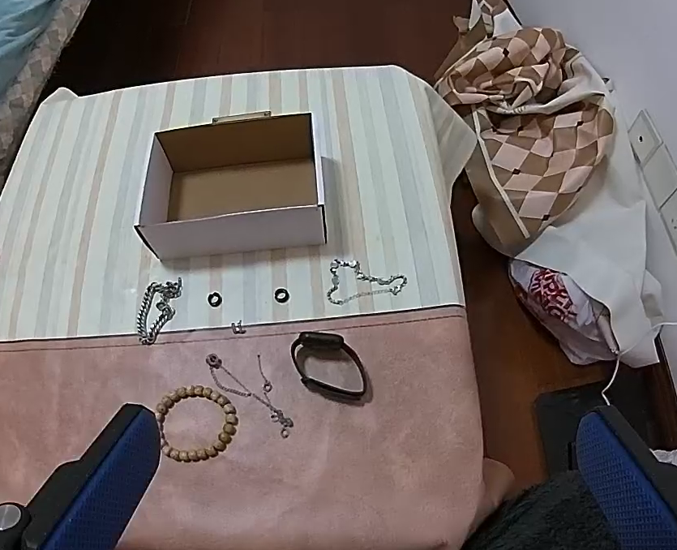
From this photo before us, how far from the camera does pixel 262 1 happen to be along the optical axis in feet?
4.772

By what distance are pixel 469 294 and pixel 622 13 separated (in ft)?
2.158

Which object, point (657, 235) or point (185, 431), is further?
point (657, 235)

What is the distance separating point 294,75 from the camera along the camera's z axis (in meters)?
0.632

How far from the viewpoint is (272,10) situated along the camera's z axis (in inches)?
56.06

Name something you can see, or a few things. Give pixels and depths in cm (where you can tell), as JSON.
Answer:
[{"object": "fine necklace", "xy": [259, 393]}, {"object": "wooden bead bracelet", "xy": [198, 421]}, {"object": "open white cardboard box", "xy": [234, 230], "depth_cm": 47.3}, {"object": "thin silver chain", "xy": [364, 279]}, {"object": "thick silver chain", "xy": [159, 309]}, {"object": "black wristband", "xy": [332, 366], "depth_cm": 45.8}]

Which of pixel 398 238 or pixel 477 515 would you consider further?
pixel 398 238

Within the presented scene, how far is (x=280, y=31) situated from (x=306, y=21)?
3.49 inches

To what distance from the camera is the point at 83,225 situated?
539mm

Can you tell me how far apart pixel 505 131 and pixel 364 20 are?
2.296 feet

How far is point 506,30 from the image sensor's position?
1.009m

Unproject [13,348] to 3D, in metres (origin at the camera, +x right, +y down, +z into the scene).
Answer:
(-0.366, 0.083, 0.472)

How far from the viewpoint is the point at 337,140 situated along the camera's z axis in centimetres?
57.8

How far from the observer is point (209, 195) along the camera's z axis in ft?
1.786

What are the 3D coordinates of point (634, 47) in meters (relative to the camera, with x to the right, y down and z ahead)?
(0.555, -0.432, 0.756)

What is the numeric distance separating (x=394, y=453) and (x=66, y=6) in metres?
0.989

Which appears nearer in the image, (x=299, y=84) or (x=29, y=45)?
(x=299, y=84)

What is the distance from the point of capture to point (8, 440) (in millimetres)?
426
